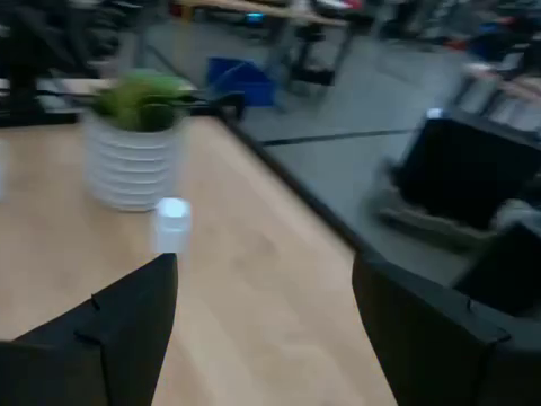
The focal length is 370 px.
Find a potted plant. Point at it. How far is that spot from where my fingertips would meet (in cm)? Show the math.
Where the fingertips would meet: at (263, 266), depth ≈ 10.9 cm
Potted plant: at (132, 117), depth ≈ 43.1 cm
Forward = object depth - fingertip depth = 43.1 - 10.9 = 32.2 cm
Right of the fingertips ≈ -12.4 cm
Down from the fingertips ≈ -12.0 cm
Straight-line distance = sqrt(forward^2 + right^2 + down^2) = sqrt(32.2^2 + (-12.4)^2 + (-12.0)^2) = 36.5 cm
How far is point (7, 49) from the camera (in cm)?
40.5
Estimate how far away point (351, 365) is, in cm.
39.1
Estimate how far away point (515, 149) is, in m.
1.679
